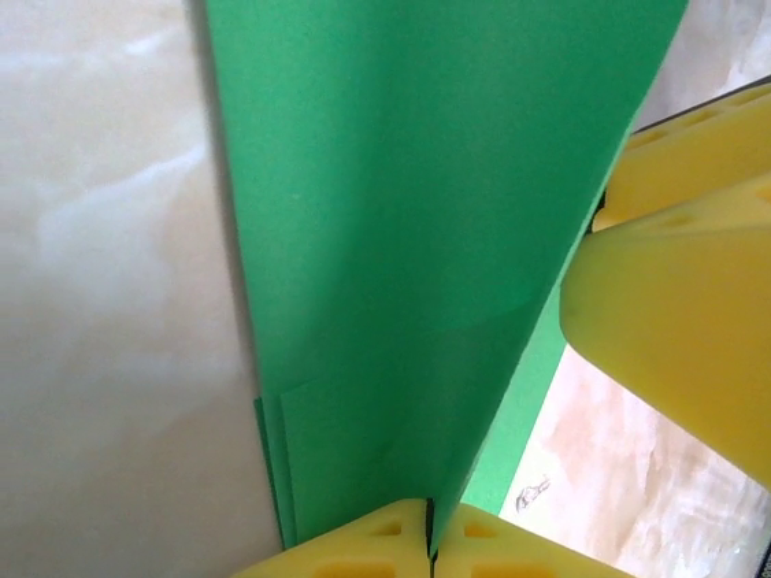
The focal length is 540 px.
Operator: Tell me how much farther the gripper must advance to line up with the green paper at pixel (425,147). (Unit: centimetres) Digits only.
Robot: 1.0
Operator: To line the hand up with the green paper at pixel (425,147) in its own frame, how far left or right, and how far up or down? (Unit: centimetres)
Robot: left by 0.1 / up by 6.2
